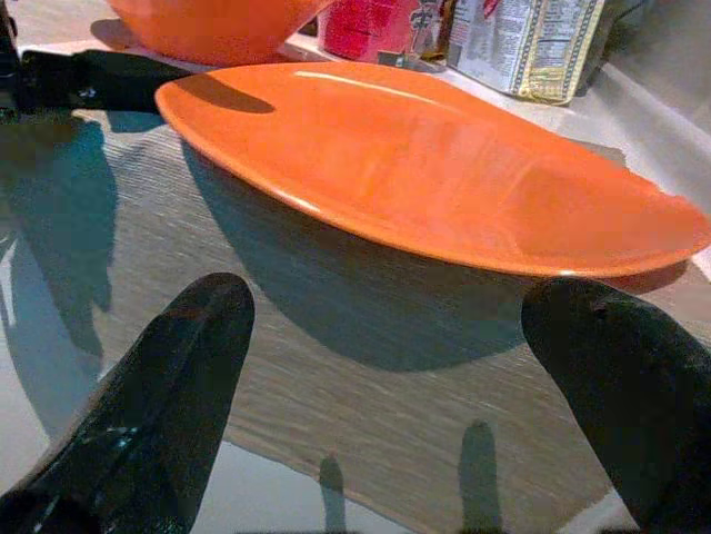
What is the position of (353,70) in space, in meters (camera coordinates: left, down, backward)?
(0.003, -0.133, -0.311)

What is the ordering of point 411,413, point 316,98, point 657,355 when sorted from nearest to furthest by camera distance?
point 657,355, point 411,413, point 316,98

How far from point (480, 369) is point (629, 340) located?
0.345 ft

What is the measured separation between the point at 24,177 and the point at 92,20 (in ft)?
0.615

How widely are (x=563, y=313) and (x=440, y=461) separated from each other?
0.154 meters

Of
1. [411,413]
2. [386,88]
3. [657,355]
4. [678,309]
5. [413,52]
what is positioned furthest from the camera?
[413,52]

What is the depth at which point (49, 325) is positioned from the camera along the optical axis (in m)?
0.293

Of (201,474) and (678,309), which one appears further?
(678,309)

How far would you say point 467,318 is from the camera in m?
0.162

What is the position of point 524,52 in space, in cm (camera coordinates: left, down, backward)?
(-15.3, -19.0, -40.5)

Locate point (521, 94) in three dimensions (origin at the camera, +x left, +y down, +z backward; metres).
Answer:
(-0.156, -0.159, -0.423)

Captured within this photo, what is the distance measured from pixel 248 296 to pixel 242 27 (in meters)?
0.238

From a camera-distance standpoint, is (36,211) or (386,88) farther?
(386,88)

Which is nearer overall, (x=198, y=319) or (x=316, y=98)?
(x=198, y=319)

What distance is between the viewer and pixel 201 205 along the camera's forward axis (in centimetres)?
18.0

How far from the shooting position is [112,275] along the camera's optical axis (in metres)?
0.231

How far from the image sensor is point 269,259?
0.182 m

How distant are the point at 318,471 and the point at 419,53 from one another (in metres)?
0.377

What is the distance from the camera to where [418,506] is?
0.246 m

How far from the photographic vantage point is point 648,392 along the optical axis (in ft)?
0.221

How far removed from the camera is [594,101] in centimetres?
47.4

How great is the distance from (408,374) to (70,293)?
203 millimetres

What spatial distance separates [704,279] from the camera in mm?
170
